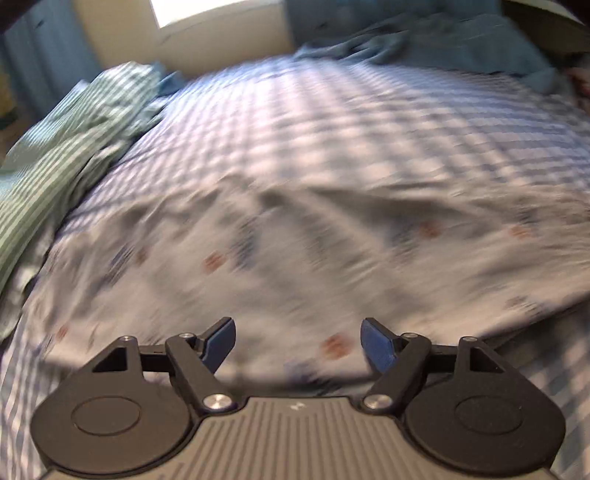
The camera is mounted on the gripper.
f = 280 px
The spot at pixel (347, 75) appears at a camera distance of 55 cm.
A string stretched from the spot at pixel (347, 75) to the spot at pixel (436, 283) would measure 58 cm.
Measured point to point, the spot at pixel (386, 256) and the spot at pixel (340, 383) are 10 cm apart.
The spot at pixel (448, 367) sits 8 cm from the camera.
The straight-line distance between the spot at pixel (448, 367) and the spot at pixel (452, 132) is 37 cm.
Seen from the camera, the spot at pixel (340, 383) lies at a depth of 15 cm.
